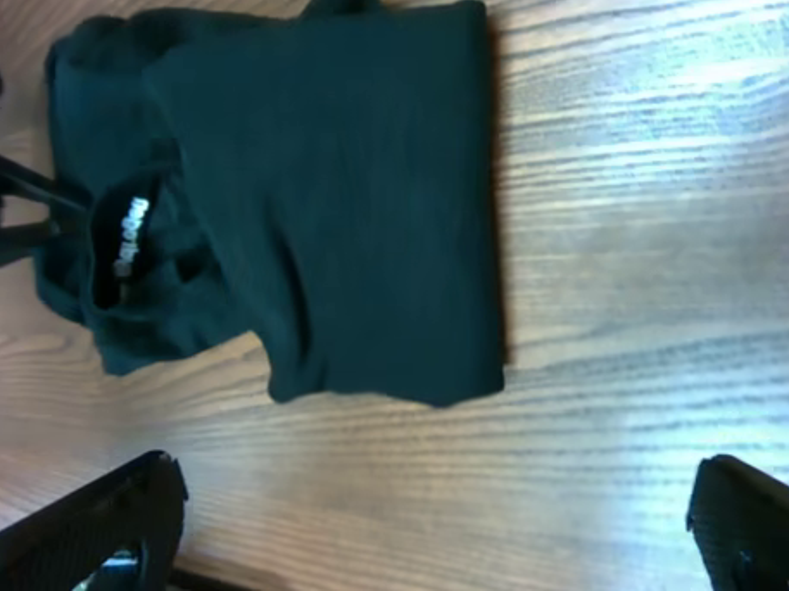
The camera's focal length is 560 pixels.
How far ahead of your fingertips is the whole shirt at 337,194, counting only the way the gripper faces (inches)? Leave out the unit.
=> 7.7
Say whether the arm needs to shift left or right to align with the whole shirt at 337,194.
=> left
